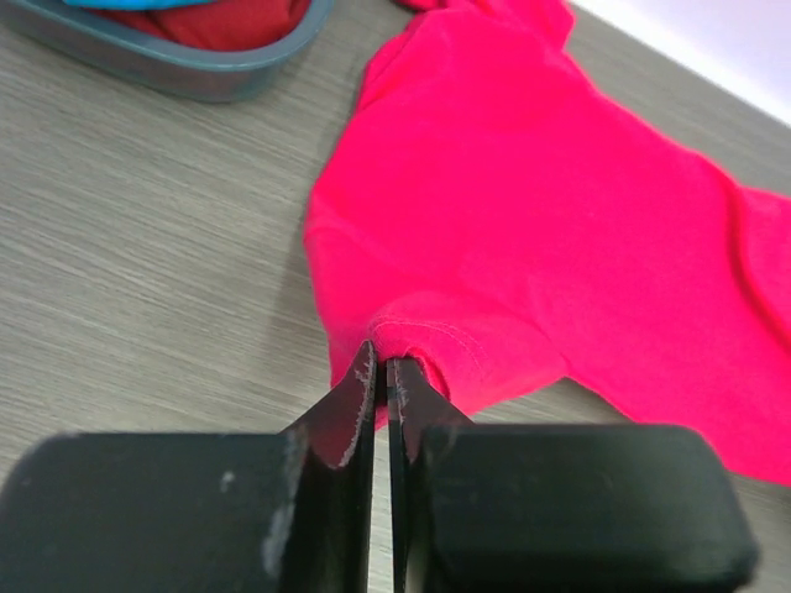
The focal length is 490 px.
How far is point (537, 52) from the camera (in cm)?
40.0
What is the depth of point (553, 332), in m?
0.36
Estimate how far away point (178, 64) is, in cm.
26.4
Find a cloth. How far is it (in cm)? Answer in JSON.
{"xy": [224, 25], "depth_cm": 28.2}
